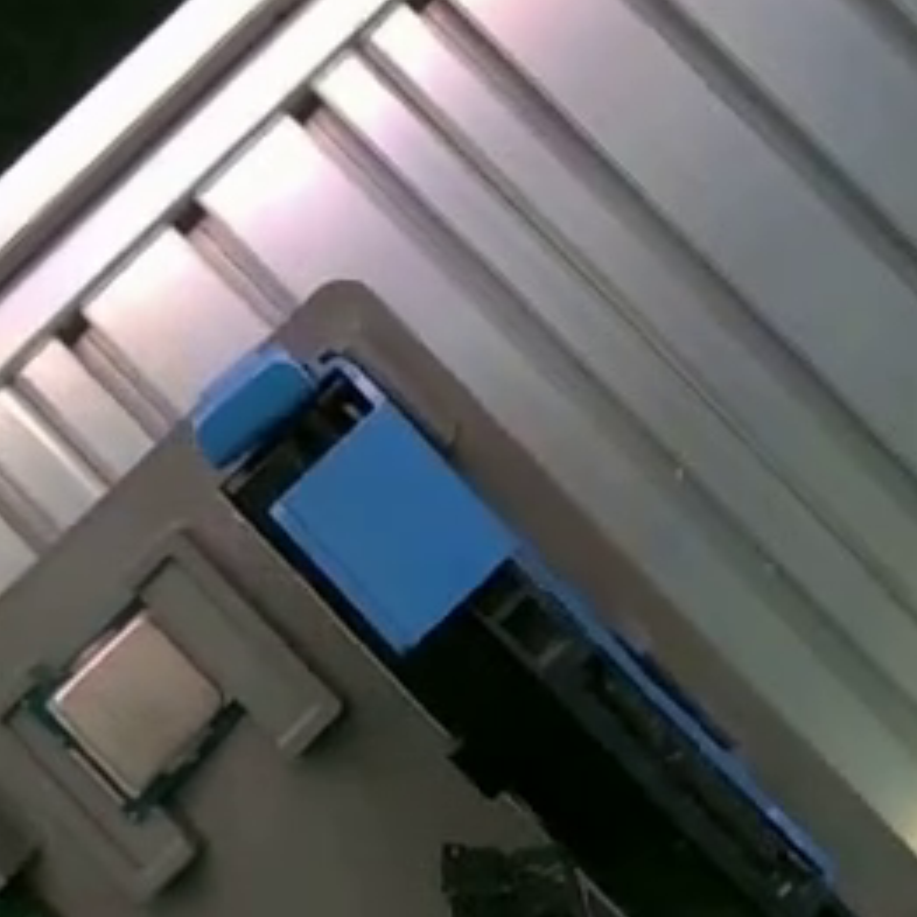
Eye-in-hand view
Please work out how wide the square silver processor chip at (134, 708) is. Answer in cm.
3.2 cm
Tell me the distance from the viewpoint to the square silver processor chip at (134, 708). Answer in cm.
31.6 cm
